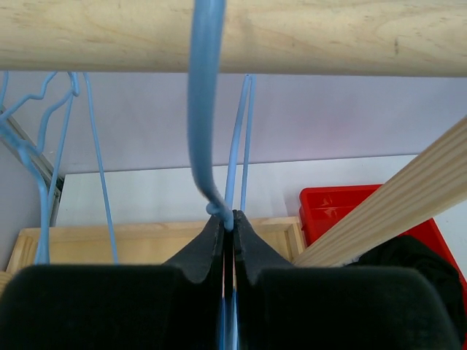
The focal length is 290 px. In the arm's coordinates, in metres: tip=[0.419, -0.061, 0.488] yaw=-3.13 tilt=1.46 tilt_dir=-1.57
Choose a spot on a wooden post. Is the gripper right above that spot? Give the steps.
Wooden post: pixel (281, 36)
Where the gripper would land: (207, 326)
Offset right in the picture ≈ 0.007 m
Offset up in the picture ≈ 0.021 m
Picture right, in the arm's axes = (cos(yaw), sin(yaw)) = (cos(-3.13), sin(-3.13)) = (-1.000, -0.012)
Picture up, in the arm's axes = (-sin(yaw), cos(yaw)) = (0.012, -1.000)
Move = offset right × picture right + offset up × picture up = 0.007 × (-1.000, -0.012) + 0.021 × (0.012, -1.000) = (-0.007, -0.021) m
New position = tip + move = (0.419, -0.061) + (-0.007, -0.021) = (0.412, -0.082) m
Distance to move = √((-0.007)² + (-0.021)²) = 0.022 m
Lined up (within 0.02 m)? 0.022 ≥ 0.02, so no
